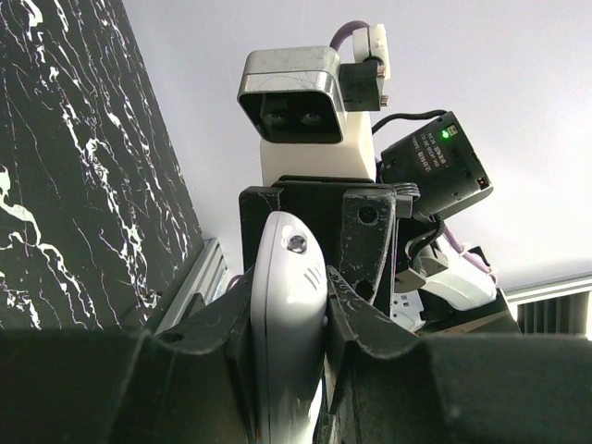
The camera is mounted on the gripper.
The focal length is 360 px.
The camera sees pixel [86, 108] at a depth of 40.5 centimeters.
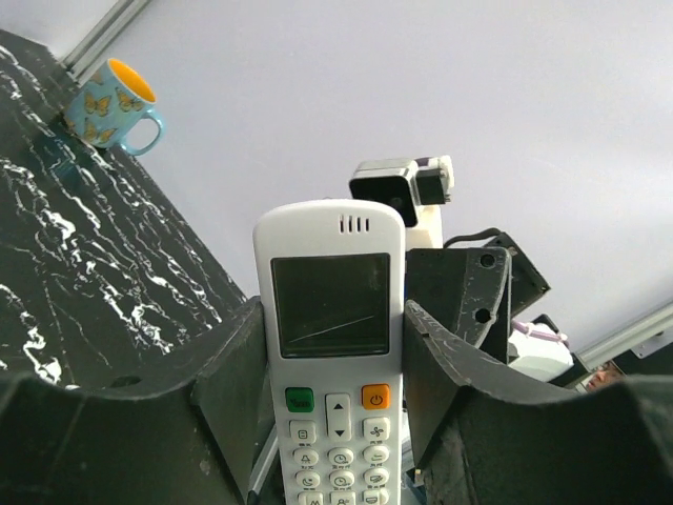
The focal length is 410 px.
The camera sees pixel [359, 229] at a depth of 12.3 centimeters.
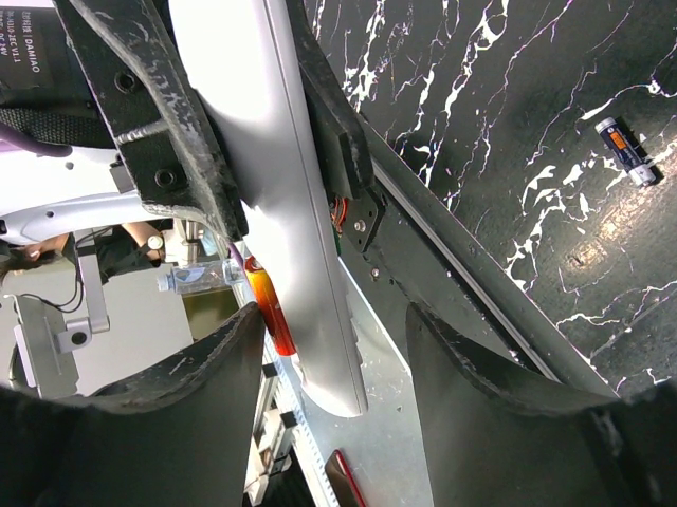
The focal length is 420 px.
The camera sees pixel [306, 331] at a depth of 11.9 centimeters.
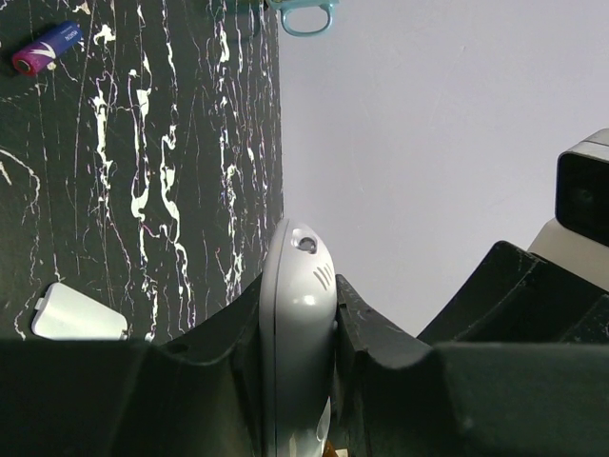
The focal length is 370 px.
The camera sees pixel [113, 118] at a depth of 23.7 centimeters.
